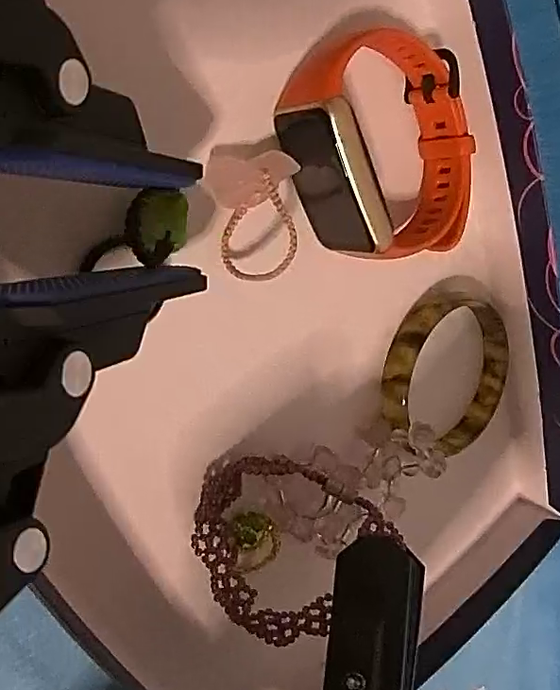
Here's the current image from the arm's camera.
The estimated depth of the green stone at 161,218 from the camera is 13 cm.
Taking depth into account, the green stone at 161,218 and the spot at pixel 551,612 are 39 cm apart.
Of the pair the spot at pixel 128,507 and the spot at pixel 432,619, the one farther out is the spot at pixel 432,619.
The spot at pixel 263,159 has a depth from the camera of 14 cm.
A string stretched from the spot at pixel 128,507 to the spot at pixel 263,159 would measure 10 cm.
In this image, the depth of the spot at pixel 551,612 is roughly 36 cm.
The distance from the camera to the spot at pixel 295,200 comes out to 15 cm.
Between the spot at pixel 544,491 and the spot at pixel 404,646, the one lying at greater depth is the spot at pixel 544,491.
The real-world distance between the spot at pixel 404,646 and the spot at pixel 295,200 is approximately 12 cm.
